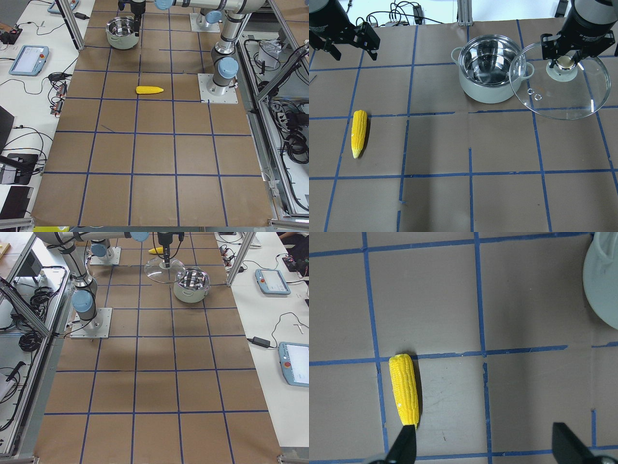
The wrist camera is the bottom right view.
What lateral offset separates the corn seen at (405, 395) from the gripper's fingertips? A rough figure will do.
Left by 0.14 metres
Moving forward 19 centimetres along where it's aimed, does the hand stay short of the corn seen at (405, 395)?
Yes
